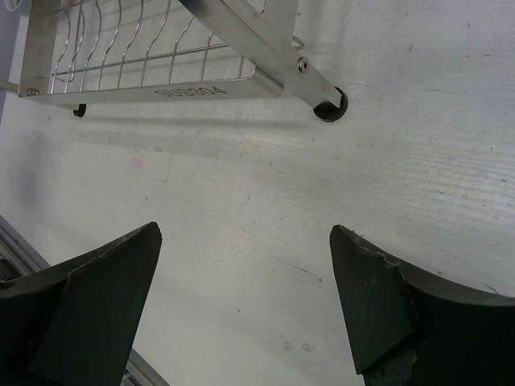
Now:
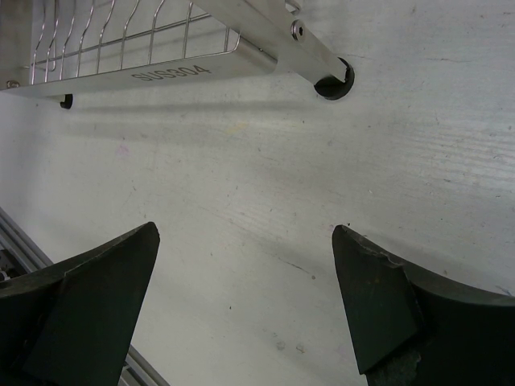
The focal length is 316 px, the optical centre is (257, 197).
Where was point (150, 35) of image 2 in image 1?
[171, 57]
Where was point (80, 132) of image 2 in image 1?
[93, 144]
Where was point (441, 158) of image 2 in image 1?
[434, 173]
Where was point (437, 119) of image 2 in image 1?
[431, 140]
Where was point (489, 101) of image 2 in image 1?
[474, 126]
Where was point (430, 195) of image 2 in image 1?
[425, 205]
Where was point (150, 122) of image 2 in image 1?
[166, 137]
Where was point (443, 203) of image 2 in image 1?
[437, 212]
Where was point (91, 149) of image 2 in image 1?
[103, 160]
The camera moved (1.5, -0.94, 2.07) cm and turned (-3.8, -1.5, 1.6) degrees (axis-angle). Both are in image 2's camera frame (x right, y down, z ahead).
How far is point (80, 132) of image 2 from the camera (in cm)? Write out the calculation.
Match in image 1: (93, 144)
Lens distortion: small
Corrected for the turn = (93, 144) rotated by (3.8, 1.5, -1.6) degrees = (100, 128)
Shift in x = 100 − 80 = 20 px
Pixels from centre = 100 − 257 = -157 px
Depth = (focal length × move right − pixels from centre × move ahead) ÷ shift = (316 × 1.5 − (-157) × 2.07) ÷ 20 = (474 − (-324.99)) ÷ 20 = 798.99 ÷ 20 = 39.9 cm
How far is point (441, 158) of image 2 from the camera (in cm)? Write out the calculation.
Match in image 1: (434, 173)
Lens distortion: small
Corrected for the turn = (434, 173) rotated by (3.8, 1.5, -1.6) degrees = (445, 146)
Shift in y = 146 − 158 = -12 px
Pixels from centre = 146 − 197 = -51 px
Depth = (focal length × move down − pixels from centre × move ahead) ÷ shift = (316 × (-0.94) − (-51) × 2.07) ÷ (-12) = (-297.04 − (-105.57)) ÷ (-12) = -191.47 ÷ (-12) = 16.0 cm
